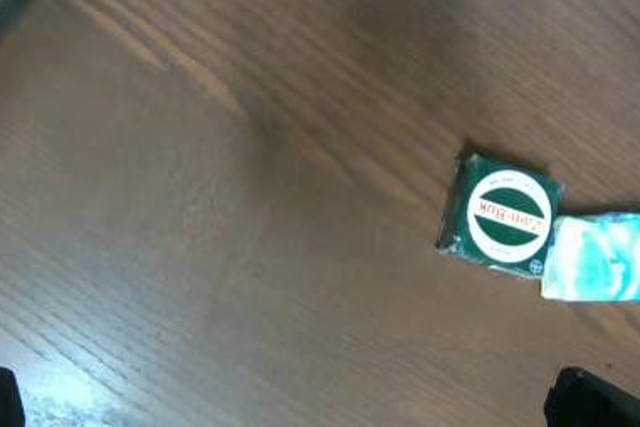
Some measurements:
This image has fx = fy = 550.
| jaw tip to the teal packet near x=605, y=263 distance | 31.1 centimeters |
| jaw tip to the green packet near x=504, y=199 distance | 27.7 centimeters |
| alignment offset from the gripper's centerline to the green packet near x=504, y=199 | 13.7 centimeters to the right and 6.9 centimeters down |
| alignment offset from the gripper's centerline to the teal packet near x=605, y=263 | 20.0 centimeters to the right and 10.5 centimeters down |
